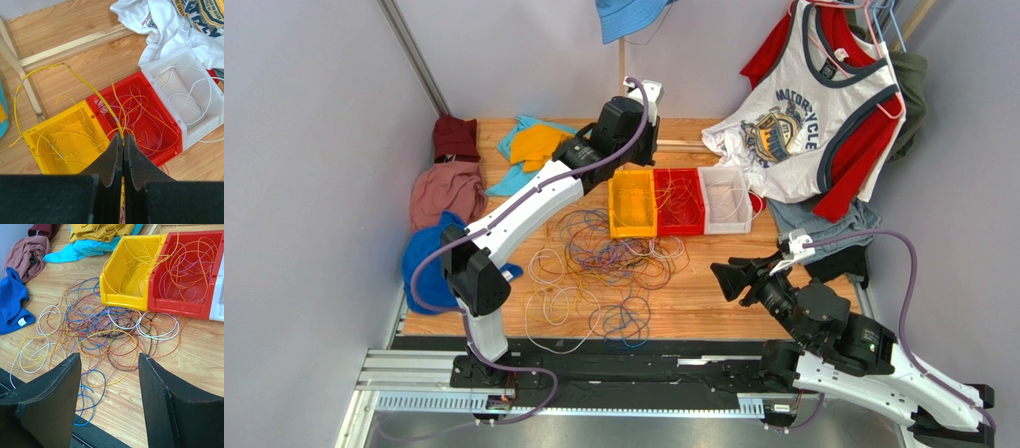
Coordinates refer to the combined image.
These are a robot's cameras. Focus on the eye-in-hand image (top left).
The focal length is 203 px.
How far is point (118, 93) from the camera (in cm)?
38.6
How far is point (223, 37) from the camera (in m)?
0.42
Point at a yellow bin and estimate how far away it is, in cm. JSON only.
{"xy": [63, 140], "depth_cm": 41.1}
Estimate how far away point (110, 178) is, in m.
0.07
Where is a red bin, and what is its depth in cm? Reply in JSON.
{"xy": [170, 140], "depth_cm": 40.5}
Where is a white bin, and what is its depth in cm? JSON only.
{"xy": [204, 104], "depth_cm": 45.3}
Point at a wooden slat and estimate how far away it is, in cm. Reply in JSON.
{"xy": [72, 44], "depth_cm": 42.1}
